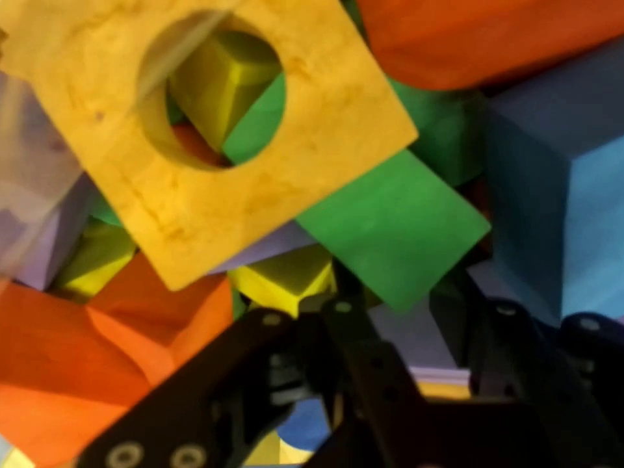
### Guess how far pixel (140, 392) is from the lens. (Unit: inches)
6.3 in

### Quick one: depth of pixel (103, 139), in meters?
0.121 m

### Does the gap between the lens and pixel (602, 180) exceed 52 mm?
Yes

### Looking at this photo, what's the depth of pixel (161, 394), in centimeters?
9.1 cm

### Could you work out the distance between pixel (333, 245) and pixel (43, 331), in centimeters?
10.1 cm

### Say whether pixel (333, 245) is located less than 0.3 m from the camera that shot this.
Yes

